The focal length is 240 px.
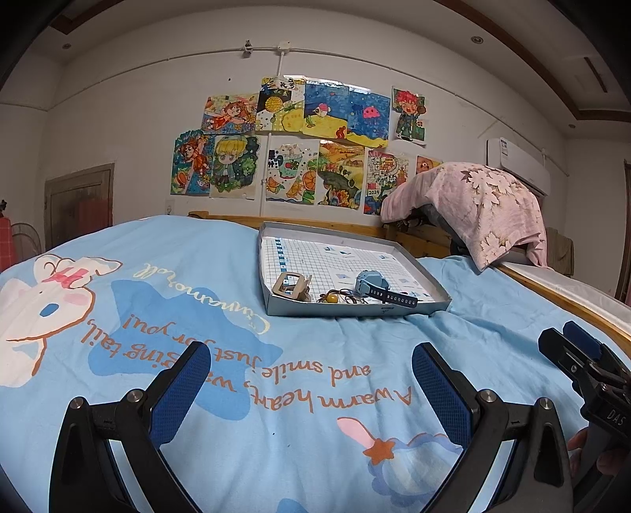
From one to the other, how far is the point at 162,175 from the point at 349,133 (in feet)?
3.566

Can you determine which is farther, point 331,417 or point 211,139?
point 211,139

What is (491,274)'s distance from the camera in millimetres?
509

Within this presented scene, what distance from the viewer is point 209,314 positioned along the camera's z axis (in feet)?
0.893

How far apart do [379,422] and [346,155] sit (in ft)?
4.301

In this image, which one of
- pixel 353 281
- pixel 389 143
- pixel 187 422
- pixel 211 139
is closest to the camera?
pixel 187 422

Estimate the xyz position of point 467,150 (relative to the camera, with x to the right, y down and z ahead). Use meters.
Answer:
(1.074, -0.859, 1.250)

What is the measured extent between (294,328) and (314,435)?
16.3 centimetres

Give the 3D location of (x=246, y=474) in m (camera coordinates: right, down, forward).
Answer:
(-0.042, 0.129, 0.114)

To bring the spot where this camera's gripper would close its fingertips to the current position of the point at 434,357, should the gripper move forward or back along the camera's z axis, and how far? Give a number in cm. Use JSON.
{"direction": "back", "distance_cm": 4.1}

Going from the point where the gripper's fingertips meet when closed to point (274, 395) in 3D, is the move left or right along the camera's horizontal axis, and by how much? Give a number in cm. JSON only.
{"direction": "left", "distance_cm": 3.3}

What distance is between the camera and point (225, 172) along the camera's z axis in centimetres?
117.3

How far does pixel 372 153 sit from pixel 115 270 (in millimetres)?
1337

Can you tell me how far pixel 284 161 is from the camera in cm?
119.3

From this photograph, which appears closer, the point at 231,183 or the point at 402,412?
the point at 402,412

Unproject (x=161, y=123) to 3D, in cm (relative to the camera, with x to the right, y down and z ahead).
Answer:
(-87.8, -89.0, 101.9)

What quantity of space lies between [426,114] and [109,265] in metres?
1.687

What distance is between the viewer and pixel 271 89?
3.435 feet

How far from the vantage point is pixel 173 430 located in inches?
2.52

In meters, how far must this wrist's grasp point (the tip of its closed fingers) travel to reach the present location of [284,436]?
0.093

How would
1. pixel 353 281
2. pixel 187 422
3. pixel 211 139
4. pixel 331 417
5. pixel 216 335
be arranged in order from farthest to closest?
pixel 211 139 → pixel 353 281 → pixel 216 335 → pixel 331 417 → pixel 187 422

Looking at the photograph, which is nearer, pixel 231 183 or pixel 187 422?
pixel 187 422

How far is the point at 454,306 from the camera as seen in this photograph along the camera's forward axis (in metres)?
0.423

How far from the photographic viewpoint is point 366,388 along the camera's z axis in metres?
0.211

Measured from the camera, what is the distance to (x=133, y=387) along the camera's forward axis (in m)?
0.134

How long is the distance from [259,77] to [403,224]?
1.150m

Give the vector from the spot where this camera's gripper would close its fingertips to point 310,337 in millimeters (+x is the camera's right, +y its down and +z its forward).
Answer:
(-1, 42, 162)
